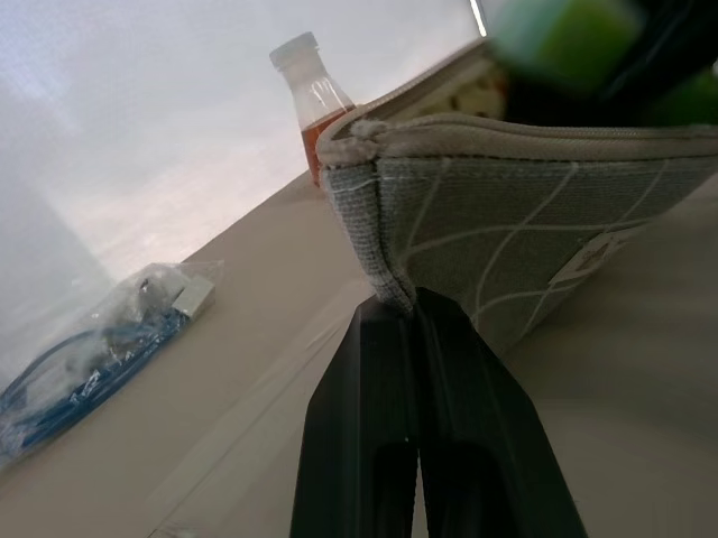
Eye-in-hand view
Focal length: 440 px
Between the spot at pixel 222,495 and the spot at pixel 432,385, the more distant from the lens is the spot at pixel 222,495.
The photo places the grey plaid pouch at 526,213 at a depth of 106 mm.
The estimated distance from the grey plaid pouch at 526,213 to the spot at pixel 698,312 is 93 mm.
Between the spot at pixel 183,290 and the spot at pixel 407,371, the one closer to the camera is the spot at pixel 407,371.
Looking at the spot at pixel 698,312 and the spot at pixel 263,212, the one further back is the spot at pixel 263,212.
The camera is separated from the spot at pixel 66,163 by 616 mm.
